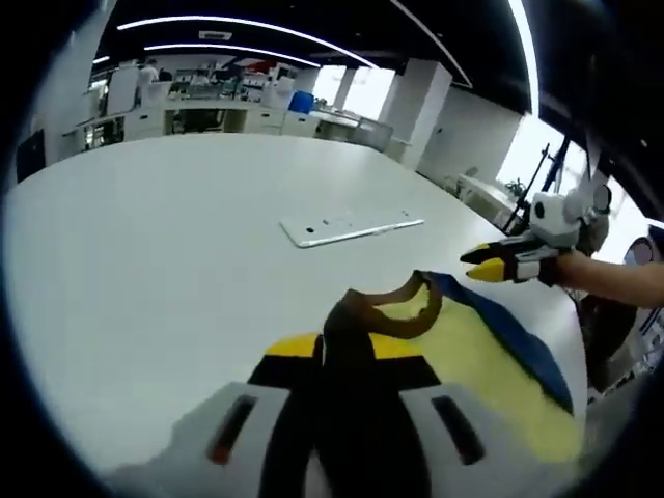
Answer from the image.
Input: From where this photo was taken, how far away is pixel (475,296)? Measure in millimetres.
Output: 267 millimetres
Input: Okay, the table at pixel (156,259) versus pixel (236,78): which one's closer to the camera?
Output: The table at pixel (156,259)
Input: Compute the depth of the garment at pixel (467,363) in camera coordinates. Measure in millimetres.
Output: 173 millimetres
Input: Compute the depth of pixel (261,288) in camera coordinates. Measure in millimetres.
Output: 191 millimetres
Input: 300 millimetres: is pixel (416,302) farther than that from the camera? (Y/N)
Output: N
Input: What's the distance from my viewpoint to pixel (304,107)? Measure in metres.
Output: 2.106 metres
